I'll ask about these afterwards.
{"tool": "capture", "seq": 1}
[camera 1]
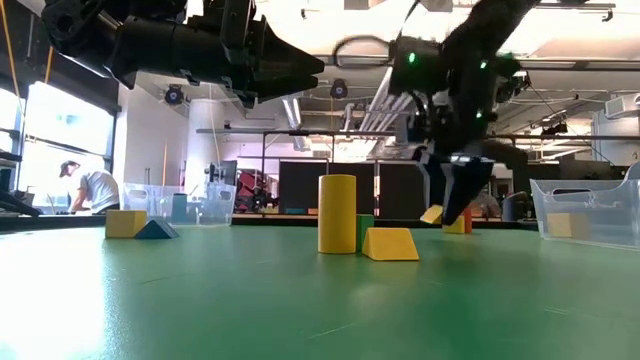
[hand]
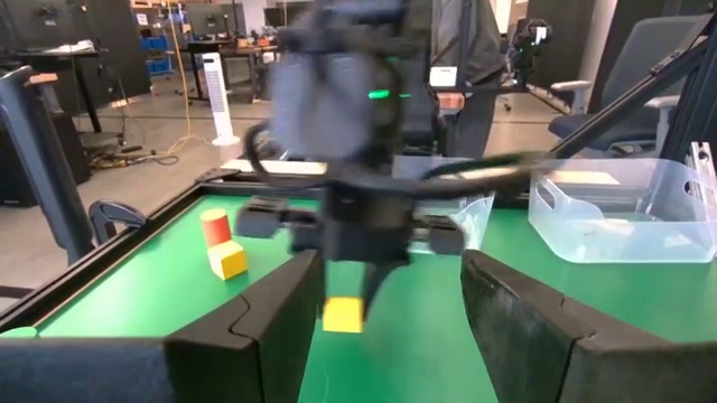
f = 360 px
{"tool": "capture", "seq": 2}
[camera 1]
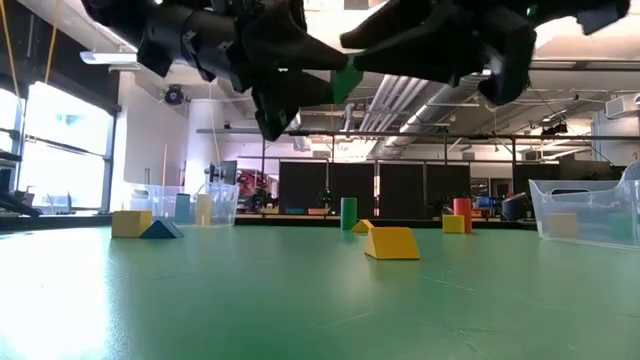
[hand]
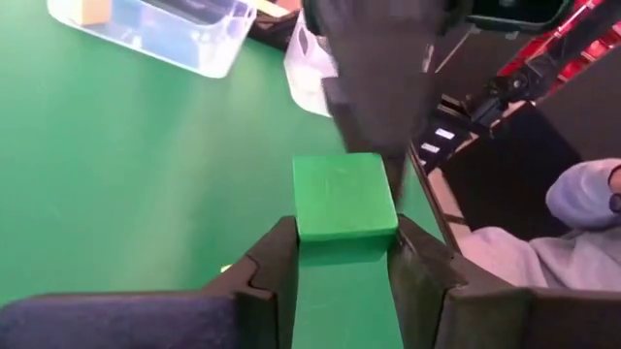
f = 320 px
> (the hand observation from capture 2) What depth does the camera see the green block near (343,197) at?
0.10 meters
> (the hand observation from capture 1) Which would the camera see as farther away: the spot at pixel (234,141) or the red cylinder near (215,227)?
The spot at pixel (234,141)
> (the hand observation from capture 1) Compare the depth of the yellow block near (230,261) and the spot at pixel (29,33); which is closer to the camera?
The yellow block near (230,261)
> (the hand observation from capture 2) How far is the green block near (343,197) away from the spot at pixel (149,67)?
0.31 meters
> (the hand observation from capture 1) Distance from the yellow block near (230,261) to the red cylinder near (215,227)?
0.04 meters
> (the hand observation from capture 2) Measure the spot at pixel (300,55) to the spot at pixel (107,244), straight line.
0.31 meters
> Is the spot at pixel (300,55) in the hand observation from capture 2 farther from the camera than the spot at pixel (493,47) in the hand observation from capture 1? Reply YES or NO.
NO
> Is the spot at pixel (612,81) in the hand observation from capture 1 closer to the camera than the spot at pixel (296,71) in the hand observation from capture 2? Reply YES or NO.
NO
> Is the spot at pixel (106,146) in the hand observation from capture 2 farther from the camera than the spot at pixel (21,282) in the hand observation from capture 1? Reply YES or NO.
NO
